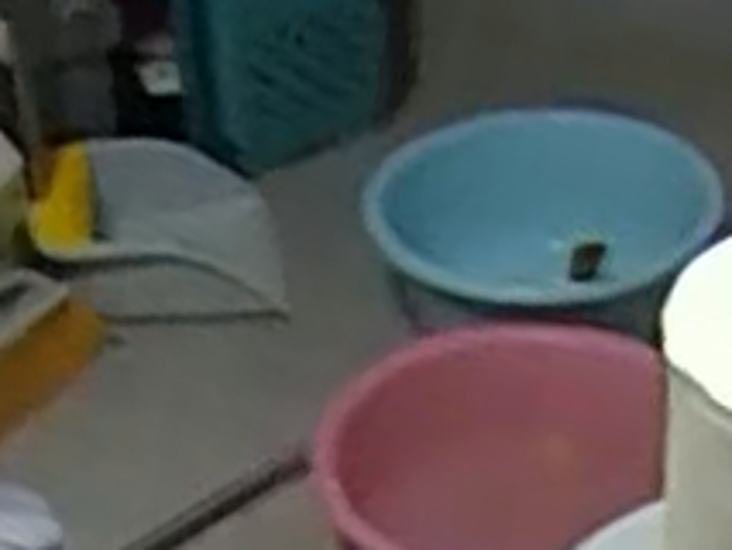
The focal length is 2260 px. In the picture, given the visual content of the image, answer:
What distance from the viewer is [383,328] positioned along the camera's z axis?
2313 millimetres

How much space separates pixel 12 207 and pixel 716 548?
190.1cm

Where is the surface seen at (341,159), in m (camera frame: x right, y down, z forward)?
(-0.028, -0.131, 2.582)

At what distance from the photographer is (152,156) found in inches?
97.97

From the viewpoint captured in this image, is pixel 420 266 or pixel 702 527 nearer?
pixel 702 527

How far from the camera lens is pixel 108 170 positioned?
2.401 meters

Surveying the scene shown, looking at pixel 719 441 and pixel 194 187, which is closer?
pixel 719 441

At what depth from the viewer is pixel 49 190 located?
2.369 metres

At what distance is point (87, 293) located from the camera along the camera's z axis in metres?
2.352

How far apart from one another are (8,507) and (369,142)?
0.966 meters

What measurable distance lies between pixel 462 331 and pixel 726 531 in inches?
70.61

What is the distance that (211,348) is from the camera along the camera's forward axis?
2375 mm

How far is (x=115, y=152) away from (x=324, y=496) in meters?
0.610

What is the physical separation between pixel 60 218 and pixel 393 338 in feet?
1.226

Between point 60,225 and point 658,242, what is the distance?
2.030ft

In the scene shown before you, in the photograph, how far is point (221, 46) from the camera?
2.571m

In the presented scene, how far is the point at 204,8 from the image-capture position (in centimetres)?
254.8

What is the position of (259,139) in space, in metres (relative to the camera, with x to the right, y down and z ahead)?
(-0.123, -0.156, 2.613)

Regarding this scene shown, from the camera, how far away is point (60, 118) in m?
2.458

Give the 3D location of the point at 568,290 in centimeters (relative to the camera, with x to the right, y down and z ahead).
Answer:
(19.5, 1.5, 219.7)

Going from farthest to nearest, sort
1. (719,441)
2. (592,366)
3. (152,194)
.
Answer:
(152,194), (592,366), (719,441)

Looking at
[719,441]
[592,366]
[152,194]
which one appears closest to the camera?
[719,441]
